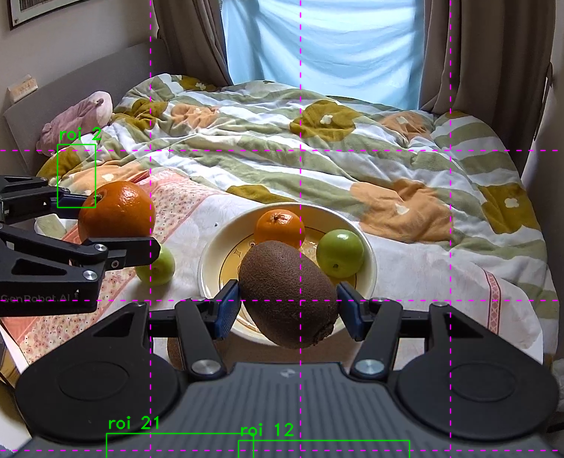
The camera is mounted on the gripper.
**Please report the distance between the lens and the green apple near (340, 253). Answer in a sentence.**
It's about 297 mm away.

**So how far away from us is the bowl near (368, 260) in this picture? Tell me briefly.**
Close to 305 mm.

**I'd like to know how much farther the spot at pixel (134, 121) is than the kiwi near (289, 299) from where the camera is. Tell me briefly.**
901 mm behind.

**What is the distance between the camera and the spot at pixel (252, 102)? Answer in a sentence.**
The camera is 1221 mm from the spot at pixel (252, 102).

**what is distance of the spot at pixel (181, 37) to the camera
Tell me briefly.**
1317 mm from the camera.

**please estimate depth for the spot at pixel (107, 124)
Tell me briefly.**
Around 1049 mm.

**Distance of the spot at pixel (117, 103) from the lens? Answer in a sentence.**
It's 1180 mm away.

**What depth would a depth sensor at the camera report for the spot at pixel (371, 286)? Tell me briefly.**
Depth: 278 mm.

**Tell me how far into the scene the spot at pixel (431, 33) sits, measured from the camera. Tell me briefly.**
Roughly 816 mm.

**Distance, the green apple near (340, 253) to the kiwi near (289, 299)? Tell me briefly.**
Best guess: 184 mm.

